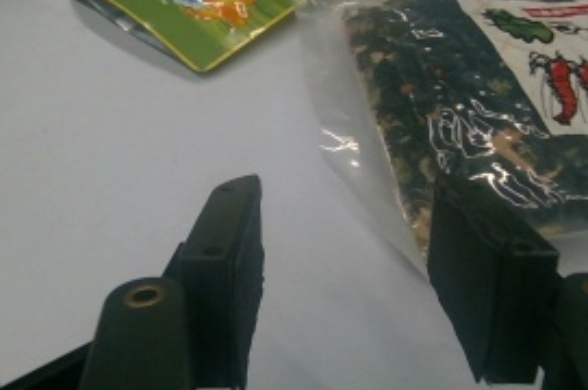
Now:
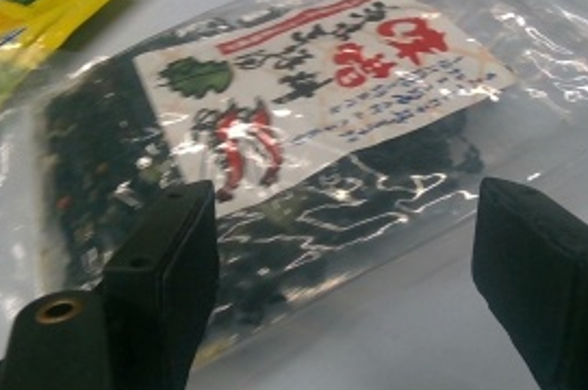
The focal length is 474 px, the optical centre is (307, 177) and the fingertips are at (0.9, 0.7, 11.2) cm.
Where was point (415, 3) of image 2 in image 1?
out of view
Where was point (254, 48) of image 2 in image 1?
[561, 19]
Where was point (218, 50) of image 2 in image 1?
[525, 12]
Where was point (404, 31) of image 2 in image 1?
out of view
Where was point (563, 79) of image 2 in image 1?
out of view
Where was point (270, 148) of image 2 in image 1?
out of view
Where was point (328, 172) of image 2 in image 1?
out of view
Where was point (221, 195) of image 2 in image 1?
[560, 119]
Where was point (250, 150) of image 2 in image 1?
[583, 93]
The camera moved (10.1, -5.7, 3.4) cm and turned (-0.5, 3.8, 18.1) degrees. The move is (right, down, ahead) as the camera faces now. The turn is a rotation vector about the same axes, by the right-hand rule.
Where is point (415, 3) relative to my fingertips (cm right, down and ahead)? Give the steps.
Same point in image 1: out of view, so can't triangulate
Depth ~ 20.1 cm
Right of the camera = (x - centre x) * depth / focal length = (415 - 307) * 20.1 / 474 = 4.6 cm
Down from the camera = (y - centre y) * depth / focal length = (3 - 177) * 20.1 / 474 = -7.4 cm
Offset = (right, down, depth) - fingertips = (4.6, -7.4, 20.1) - (0.9, 0.7, 11.2) = (3.7, -8.1, 8.9) cm
Would closing now pinch that exact spot? no
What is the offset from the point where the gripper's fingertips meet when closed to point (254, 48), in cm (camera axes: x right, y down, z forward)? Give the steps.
Same point in image 1: (561, 19)
Lens distortion: small
With the camera's turn undone = (561, 19) rotated by (0.5, -3.8, -18.1) degrees = (463, -46)
Shift in x = 463 - 254 = 209 px
Pixels from centre = 463 - 307 = 156 px
Depth = (focal length * move right - pixels from centre * move ahead) / shift = (474 * 10.1 - 156 * 3.4) / 209 = (4787.4 - 530.4) / 209 = 4257 / 209 = 20.4 cm
Right of the camera = (x - centre x) * depth / focal length = (254 - 307) * 20.4 / 474 = -2.3 cm
Down from the camera = (y - centre y) * depth / focal length = (48 - 177) * 20.4 / 474 = -5.6 cm
Offset = (right, down, depth) - fingertips = (-2.3, -5.6, 20.4) - (0.9, 0.7, 11.2) = (-3.2, -6.3, 9.2) cm
Would closing now pinch that exact spot? no
